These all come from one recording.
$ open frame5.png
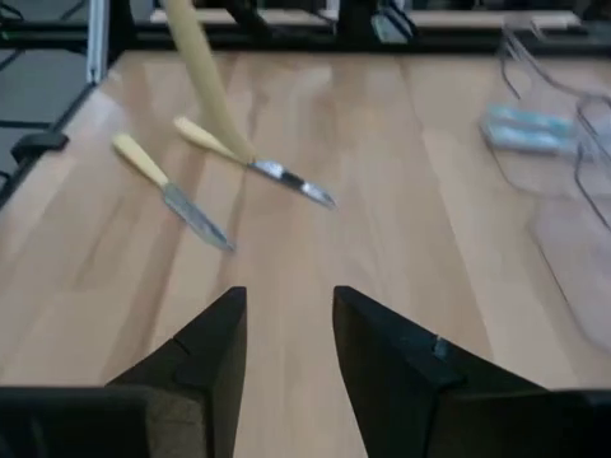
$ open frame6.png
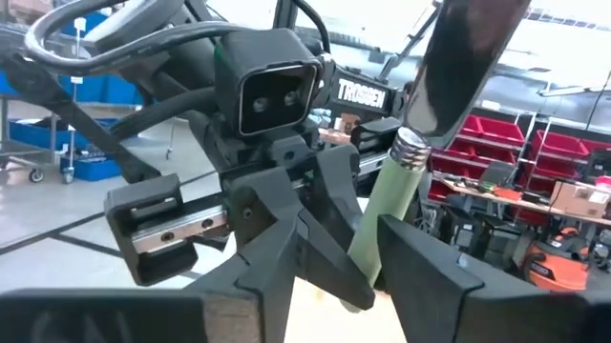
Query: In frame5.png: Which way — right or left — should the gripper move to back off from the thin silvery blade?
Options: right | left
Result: right
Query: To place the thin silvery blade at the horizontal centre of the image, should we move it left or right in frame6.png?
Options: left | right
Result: left
